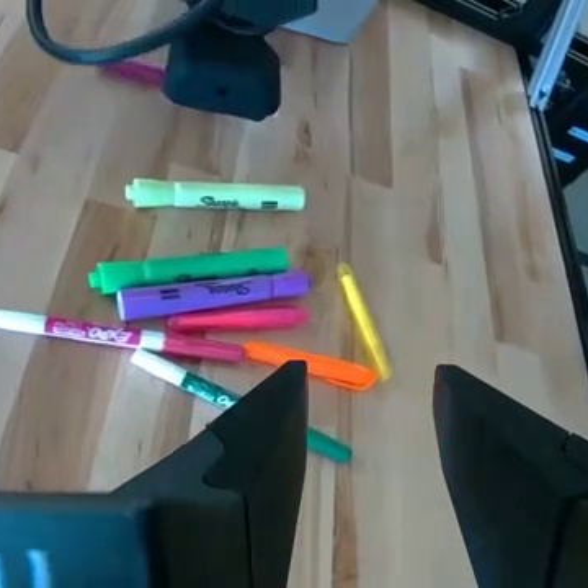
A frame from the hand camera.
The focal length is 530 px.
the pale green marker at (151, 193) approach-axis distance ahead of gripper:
24.1 cm
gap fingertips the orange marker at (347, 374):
22.9 cm
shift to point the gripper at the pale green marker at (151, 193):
12.7 cm left, 0.4 cm up
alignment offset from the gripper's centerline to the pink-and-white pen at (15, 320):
17.7 cm left, 4.9 cm down
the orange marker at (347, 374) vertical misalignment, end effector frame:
10.5 cm down
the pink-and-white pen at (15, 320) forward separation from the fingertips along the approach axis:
15.7 cm
